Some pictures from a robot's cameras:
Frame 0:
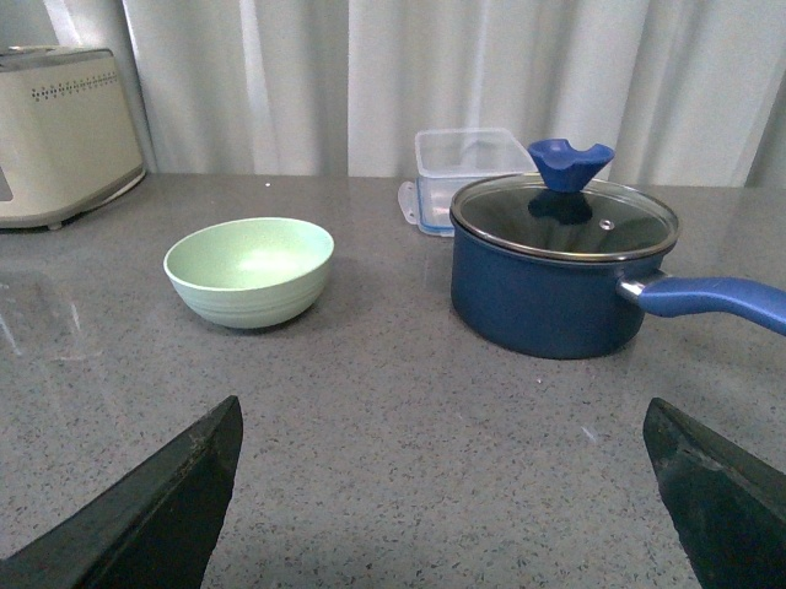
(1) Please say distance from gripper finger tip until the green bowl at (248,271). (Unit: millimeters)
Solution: Close to 375 mm.
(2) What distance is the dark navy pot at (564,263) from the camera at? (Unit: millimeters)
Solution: That's 303 mm.
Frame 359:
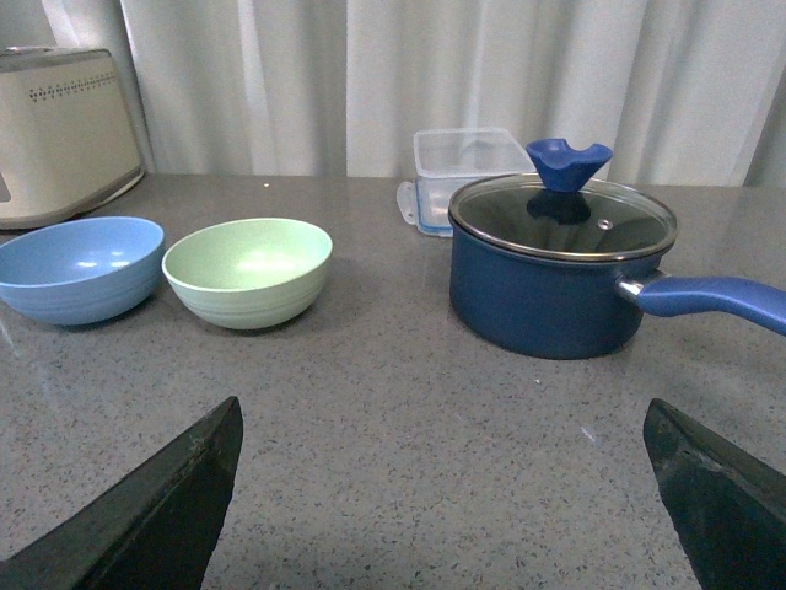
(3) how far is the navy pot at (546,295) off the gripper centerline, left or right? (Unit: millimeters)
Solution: About 92 mm right.
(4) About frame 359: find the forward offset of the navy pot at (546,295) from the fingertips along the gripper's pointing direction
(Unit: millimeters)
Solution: 206 mm in the pointing direction.
